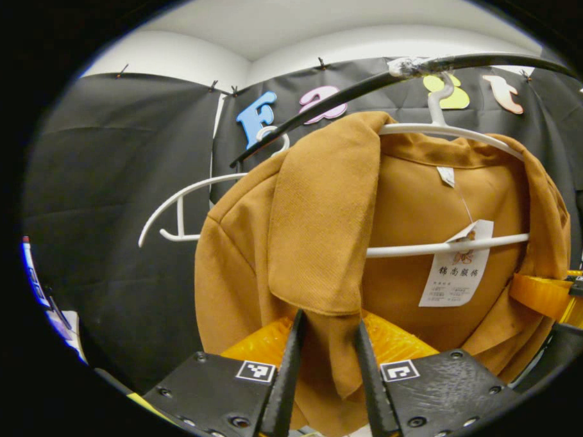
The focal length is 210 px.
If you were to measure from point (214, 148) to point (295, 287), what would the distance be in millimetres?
1049

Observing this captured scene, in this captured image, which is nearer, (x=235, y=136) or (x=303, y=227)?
(x=303, y=227)

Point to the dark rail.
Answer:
[485, 59]

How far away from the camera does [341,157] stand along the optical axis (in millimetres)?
102

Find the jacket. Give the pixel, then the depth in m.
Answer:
[318, 218], 0.097 m

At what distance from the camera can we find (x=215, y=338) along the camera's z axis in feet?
0.41

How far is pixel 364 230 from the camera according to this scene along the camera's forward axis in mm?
93

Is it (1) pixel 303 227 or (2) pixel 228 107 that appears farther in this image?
(2) pixel 228 107

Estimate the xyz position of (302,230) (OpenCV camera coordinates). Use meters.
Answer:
(0.005, 0.007, 0.100)

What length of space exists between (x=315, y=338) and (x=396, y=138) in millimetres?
157

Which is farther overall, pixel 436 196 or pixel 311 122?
pixel 311 122

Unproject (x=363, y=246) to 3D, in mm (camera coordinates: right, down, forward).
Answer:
(34, 15, 93)

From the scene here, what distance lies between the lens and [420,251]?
11.4cm

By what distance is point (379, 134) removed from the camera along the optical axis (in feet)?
0.38

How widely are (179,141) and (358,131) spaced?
0.96 meters

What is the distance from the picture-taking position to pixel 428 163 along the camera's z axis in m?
0.12

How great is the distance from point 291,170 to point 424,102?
770 mm

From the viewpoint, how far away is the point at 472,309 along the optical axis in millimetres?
108

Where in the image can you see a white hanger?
(453, 132)

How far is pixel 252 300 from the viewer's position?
12.9 cm
